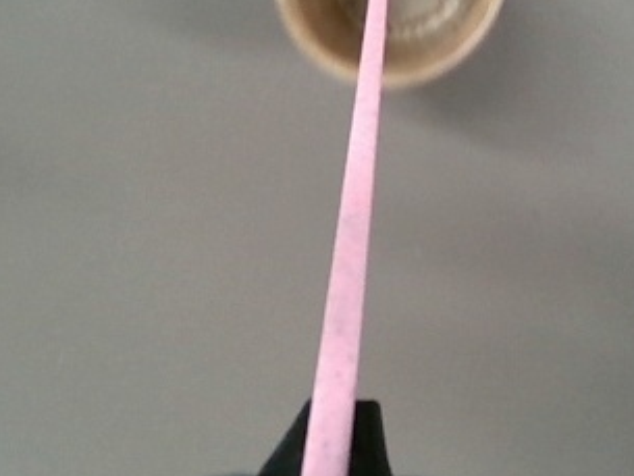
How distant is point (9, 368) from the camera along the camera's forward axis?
0.48 meters

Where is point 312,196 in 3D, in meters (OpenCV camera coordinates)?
(-0.002, -0.022, 0.425)

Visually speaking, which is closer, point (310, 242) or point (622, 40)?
point (622, 40)

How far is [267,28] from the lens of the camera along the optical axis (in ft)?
1.32

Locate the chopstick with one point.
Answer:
(350, 217)

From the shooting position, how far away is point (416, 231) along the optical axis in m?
0.42

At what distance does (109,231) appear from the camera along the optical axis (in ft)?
1.46

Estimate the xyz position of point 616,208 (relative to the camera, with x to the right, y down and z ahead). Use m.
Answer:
(0.156, -0.015, 0.407)

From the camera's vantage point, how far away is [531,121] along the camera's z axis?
39.9 cm

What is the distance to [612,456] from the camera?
45.1 cm

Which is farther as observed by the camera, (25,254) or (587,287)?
(25,254)

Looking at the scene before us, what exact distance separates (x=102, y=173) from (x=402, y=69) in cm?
20.7

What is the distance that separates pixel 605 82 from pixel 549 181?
5.8cm

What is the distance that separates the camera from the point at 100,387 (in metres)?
0.47

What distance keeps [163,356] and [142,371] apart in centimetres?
1.5

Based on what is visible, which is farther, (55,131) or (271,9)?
(55,131)

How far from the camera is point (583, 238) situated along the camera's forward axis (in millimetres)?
414

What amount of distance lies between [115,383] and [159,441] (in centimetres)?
4.2
